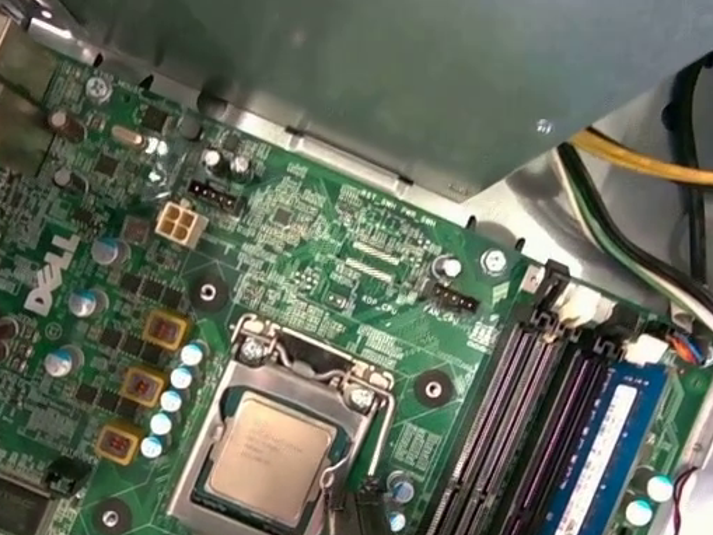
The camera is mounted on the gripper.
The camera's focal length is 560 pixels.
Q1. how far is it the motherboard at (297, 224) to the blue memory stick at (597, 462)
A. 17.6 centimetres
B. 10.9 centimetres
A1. B.

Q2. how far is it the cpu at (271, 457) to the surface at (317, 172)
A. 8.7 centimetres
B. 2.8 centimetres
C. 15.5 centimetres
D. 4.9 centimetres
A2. A.

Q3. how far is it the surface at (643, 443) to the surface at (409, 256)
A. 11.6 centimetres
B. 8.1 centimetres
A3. B.

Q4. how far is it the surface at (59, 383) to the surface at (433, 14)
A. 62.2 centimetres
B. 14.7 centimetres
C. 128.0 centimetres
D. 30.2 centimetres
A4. B.

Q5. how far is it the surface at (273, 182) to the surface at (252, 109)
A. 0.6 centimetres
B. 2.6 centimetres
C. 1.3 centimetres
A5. B.

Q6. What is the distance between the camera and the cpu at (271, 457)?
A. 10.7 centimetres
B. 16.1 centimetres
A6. B.

